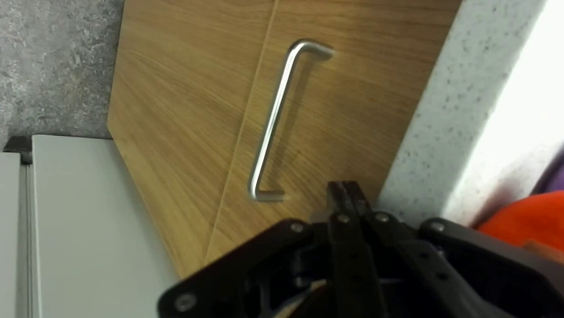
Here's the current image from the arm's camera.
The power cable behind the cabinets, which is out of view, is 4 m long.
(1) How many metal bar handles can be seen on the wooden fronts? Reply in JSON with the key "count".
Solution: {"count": 1}
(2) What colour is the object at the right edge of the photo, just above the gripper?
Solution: The object at the right edge is bright orange.
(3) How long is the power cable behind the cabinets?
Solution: The power cable behind the cabinets is 4 m long.
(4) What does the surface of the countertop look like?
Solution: The countertop is pale with small dark speckles.
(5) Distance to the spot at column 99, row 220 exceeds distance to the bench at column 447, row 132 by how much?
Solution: I'd say 40 cm.
